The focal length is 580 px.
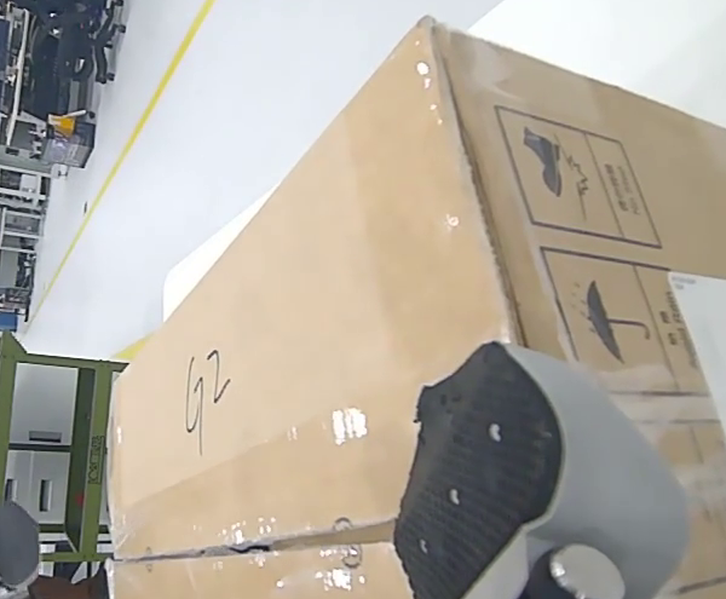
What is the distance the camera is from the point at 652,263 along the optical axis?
0.162 meters

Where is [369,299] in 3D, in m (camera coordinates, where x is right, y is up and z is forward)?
(0.001, 0.000, 0.149)

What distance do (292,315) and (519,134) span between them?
0.076 m

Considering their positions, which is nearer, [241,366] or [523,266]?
[523,266]

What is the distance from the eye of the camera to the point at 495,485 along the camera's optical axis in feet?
0.268

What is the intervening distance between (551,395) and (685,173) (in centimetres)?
13.5

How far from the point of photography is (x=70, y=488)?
5.620ft

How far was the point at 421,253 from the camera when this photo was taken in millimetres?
136

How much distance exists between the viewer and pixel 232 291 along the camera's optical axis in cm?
21.0

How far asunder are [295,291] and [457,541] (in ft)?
0.347

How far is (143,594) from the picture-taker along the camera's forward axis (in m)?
0.263

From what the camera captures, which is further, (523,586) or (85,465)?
(85,465)

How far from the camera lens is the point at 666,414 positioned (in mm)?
143

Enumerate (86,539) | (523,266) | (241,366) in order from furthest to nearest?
(86,539) > (241,366) > (523,266)

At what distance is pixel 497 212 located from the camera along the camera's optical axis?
0.438 ft

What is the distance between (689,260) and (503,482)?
0.116 metres

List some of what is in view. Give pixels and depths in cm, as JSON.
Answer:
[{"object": "box", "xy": [326, 294], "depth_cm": 16.3}]

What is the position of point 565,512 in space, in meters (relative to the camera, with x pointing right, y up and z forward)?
(0.024, -0.026, 0.076)
